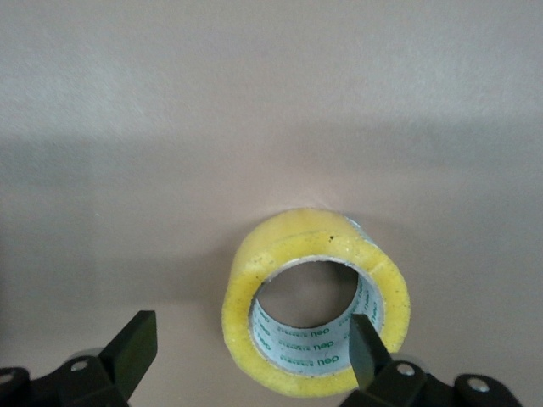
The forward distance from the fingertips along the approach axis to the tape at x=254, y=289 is 0.6 inches.
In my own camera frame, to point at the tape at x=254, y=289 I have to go up.
